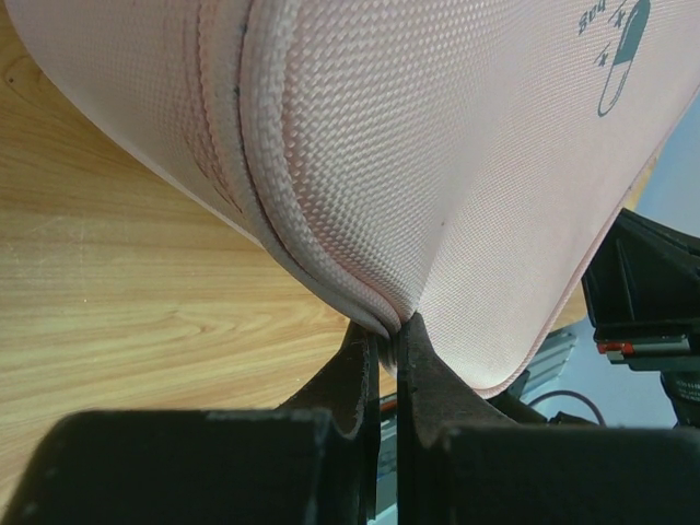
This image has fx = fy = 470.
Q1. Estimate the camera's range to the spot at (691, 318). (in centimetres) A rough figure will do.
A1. 24 centimetres or so.

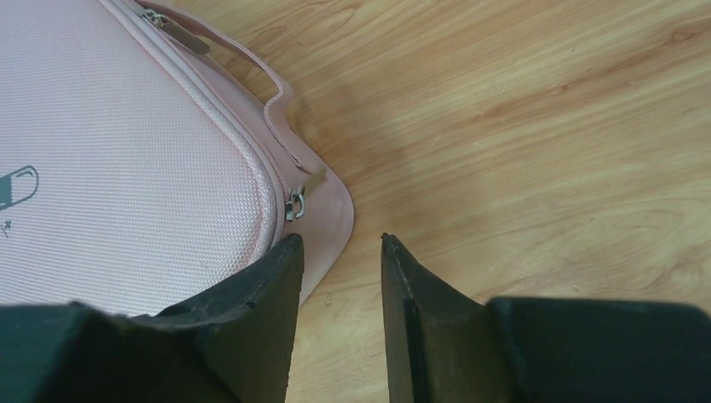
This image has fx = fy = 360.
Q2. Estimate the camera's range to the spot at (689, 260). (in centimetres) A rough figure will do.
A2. 17 centimetres or so.

